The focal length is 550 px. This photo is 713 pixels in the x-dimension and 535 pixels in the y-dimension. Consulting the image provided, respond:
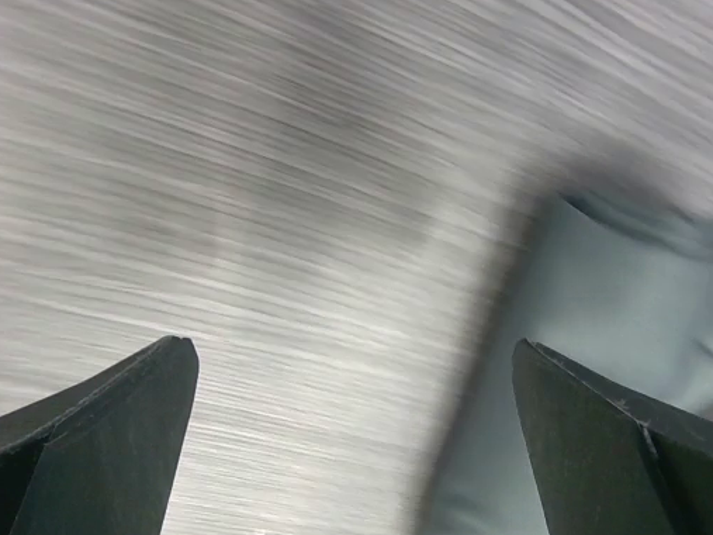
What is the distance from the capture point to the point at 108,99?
6.16 inches

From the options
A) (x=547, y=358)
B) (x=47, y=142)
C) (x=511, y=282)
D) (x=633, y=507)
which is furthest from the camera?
(x=511, y=282)

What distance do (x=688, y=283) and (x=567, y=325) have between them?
5.2 centimetres

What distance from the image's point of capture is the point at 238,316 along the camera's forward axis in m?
0.19

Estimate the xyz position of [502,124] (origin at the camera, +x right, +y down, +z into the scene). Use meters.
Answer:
(0.047, -0.045, 0.177)

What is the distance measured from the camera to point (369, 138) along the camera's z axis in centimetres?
17.2

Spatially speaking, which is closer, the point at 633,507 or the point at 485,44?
the point at 633,507

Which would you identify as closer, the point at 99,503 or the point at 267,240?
the point at 99,503

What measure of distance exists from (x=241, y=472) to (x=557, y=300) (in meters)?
0.14

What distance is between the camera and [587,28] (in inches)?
6.63

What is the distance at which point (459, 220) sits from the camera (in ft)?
0.62

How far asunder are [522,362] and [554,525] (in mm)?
40

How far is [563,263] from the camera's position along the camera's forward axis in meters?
0.20

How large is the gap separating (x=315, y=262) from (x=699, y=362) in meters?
0.17

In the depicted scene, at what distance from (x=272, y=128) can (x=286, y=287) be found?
53 millimetres

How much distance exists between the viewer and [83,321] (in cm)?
18.2

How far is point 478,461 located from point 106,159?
0.18 metres

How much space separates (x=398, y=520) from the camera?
24.3 cm

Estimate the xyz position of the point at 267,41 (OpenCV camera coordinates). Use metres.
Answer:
(-0.025, -0.063, 0.157)

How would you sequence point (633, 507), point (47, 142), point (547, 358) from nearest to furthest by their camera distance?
point (633, 507), point (547, 358), point (47, 142)

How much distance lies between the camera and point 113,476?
0.329 feet

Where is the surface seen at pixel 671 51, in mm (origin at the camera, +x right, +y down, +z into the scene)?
(100, -69, 175)

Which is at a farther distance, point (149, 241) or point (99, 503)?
point (149, 241)
